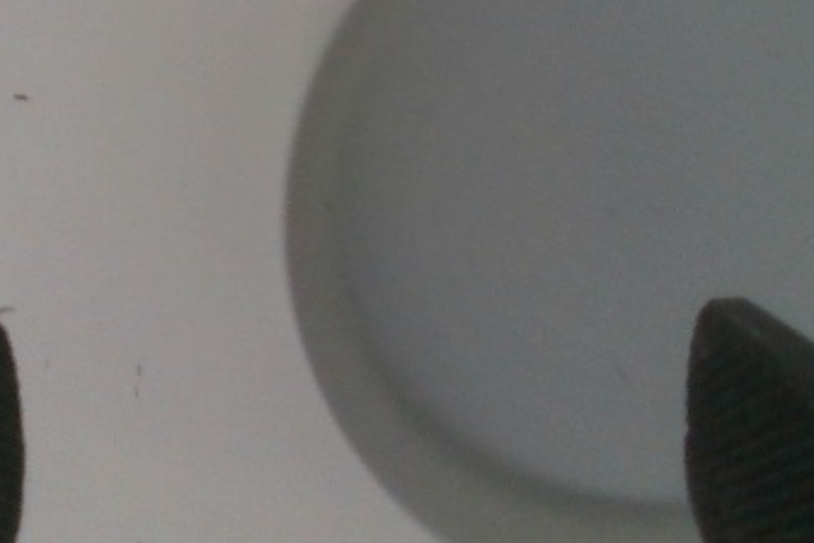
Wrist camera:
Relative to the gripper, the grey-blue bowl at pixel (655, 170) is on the right.
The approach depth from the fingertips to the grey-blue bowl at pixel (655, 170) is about 16 centimetres.
